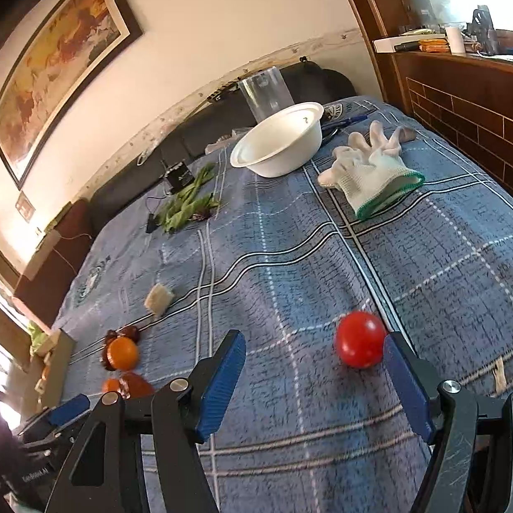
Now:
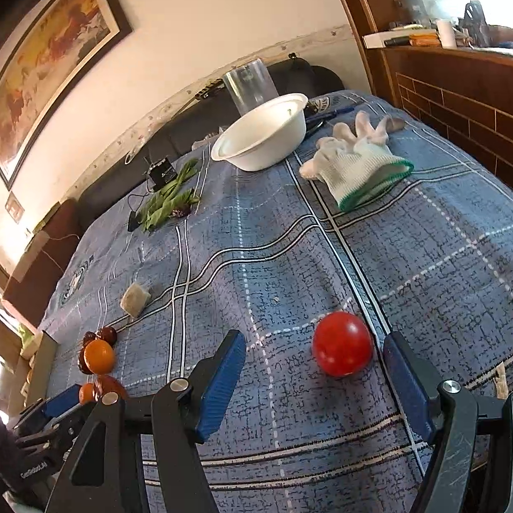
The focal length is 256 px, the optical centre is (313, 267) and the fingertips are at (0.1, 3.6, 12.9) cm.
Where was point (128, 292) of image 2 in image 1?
[152, 292]
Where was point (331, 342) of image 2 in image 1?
[352, 338]
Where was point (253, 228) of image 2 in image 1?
[275, 233]
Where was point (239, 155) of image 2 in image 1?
[259, 163]
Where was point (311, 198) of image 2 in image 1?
[329, 206]
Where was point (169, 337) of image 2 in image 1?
[195, 334]
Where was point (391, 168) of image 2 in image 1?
[404, 180]
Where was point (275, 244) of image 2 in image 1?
[297, 249]
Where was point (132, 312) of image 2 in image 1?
[156, 311]
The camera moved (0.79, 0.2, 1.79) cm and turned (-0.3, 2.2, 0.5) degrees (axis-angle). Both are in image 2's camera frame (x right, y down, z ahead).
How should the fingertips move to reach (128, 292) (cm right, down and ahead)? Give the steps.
Same point in image 1: (152, 292)
Lens distortion: too large to triangulate
Depth by eye ~ 20.9 cm
Right of the camera ~ -18.8 cm
Down from the camera ~ 2.6 cm
From the fingertips = (right, down, depth) - fingertips = (-18.8, 2.6, 20.9) - (0.1, 3.6, 12.9) = (-18.9, -1.0, 8.0) cm
Between the fingers? no
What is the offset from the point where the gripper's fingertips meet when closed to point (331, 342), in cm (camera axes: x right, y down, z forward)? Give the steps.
Same point in image 1: (352, 338)
Lens distortion: small
Without the rotation = (352, 338) rotated by (0.3, -2.2, -0.5) degrees = (343, 336)
Parallax in x = 343 - 331 = 12 px
Pixels from centre = 343 - 313 = 30 px
Depth = (focal length * move right - pixels from centre * move ahead) / parallax = (256 * 0.79 - 30 * 1.79) / 12 = (202.24 - 53.7) / 12 = 148.54 / 12 = 12.4 cm
Right of the camera = (x - centre x) * depth / focal length = (331 - 313) * 12.4 / 256 = 0.9 cm
Down from the camera = (y - centre y) * depth / focal length = (342 - 267) * 12.4 / 256 = 3.6 cm
From the fingertips = (right, down, depth) - fingertips = (0.9, 3.6, 12.4) - (0.1, 3.6, 12.9) = (0.8, 0.0, -0.5) cm
Between the fingers? yes
